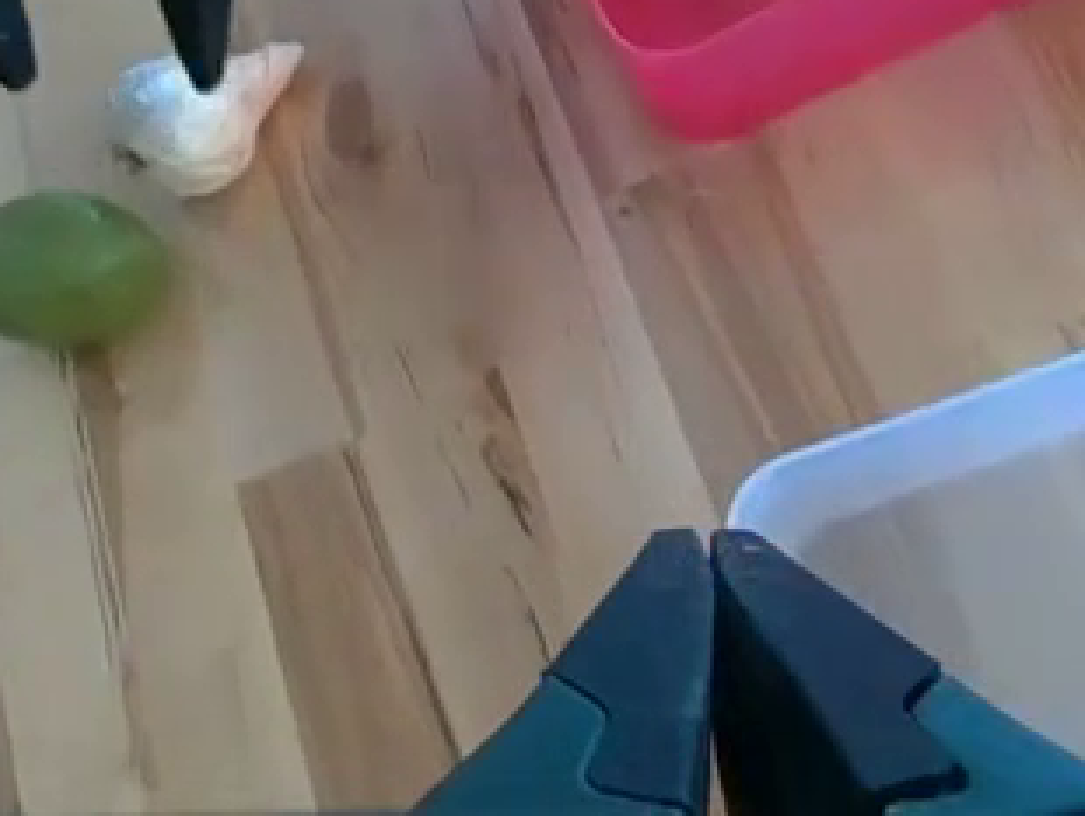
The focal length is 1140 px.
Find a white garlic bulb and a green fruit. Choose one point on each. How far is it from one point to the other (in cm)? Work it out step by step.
White garlic bulb: pixel (187, 131), depth ≈ 33.4 cm
Green fruit: pixel (61, 260), depth ≈ 32.8 cm
Gap in the image plane ≈ 5.2 cm
Depth gap = 33.4 − 32.8 = 0.6 cm
Distance = √(gap in the image plane² + depth gap²) = √(5.2² + 0.6²) = 5.2 cm
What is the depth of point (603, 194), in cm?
34.3
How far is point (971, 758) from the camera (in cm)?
6.4
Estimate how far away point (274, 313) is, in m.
0.354
